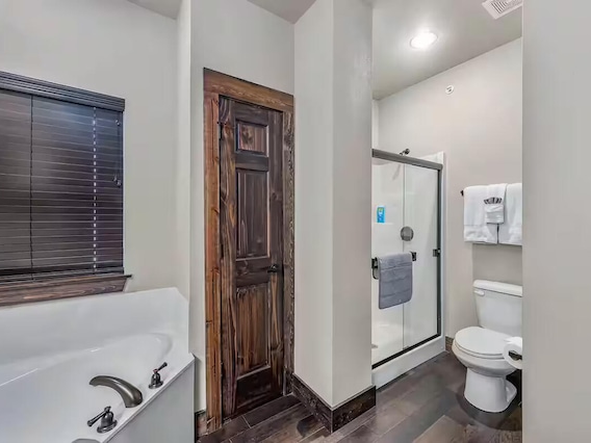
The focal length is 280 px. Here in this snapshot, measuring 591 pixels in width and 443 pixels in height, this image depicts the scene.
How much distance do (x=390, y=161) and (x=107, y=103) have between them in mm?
2024

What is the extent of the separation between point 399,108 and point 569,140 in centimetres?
229

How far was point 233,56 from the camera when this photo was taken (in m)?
1.78

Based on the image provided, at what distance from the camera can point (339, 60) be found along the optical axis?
168 cm

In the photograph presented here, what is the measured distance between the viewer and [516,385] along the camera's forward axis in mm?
2028

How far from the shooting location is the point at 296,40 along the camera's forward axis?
79.1 inches

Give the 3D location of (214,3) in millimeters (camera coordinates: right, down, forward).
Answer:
(-483, -1312, 1703)

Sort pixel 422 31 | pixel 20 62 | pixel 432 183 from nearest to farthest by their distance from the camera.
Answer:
pixel 20 62
pixel 422 31
pixel 432 183

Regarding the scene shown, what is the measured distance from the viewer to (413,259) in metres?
2.45

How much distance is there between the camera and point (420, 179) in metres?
2.52

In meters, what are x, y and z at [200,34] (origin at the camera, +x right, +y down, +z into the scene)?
(-0.55, -1.09, 1.65)

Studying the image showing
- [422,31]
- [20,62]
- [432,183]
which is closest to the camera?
[20,62]

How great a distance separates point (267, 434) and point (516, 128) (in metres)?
2.77

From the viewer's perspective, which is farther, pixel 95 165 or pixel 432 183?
pixel 432 183

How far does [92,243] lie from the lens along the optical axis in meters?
1.80

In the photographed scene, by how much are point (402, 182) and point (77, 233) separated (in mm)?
2410

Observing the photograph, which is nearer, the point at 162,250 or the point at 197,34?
the point at 197,34

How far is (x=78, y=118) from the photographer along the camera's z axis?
1.76 metres

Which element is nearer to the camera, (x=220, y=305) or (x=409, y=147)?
(x=220, y=305)

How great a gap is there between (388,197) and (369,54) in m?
1.10

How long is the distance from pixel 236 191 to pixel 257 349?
1076 mm

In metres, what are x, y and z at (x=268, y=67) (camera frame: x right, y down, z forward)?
(-0.18, -1.05, 1.91)

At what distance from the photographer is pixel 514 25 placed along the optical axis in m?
1.96
